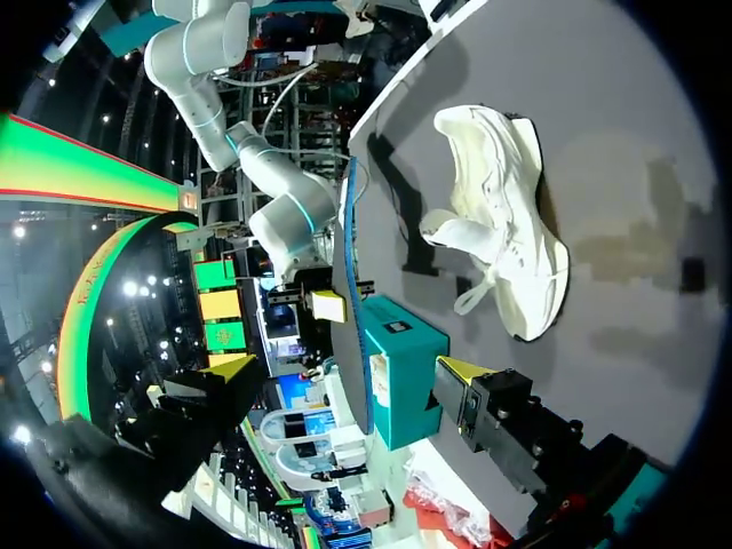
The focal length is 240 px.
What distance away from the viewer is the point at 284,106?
1.950 meters

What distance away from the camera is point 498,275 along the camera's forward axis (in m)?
0.221

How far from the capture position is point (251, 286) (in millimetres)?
6300

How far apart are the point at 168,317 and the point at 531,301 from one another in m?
7.456

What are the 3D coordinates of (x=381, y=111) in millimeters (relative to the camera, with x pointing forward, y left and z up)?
(601, -77, 475)

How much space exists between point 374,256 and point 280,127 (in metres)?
1.942

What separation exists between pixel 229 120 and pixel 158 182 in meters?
4.469

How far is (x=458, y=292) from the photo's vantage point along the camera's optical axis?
42.3 cm

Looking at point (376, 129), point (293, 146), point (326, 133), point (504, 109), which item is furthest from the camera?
point (326, 133)

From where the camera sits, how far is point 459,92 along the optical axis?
0.306 m

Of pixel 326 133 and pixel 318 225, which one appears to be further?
pixel 326 133

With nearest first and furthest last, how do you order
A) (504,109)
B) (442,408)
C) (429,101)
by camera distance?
(504,109) < (429,101) < (442,408)

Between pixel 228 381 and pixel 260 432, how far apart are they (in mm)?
6645

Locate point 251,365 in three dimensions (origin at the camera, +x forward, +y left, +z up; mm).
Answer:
(98, 48, -43)

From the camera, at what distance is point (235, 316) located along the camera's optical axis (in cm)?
640.4

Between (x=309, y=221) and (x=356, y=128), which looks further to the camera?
(x=356, y=128)

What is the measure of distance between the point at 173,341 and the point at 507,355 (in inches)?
295.03

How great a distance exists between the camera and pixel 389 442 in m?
0.468

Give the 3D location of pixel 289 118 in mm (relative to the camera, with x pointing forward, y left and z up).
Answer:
(1980, 644, 1514)

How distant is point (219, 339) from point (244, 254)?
16.193ft

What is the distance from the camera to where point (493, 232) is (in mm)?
200

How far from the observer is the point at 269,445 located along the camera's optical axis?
469.7 centimetres

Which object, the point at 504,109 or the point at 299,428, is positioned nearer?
the point at 504,109
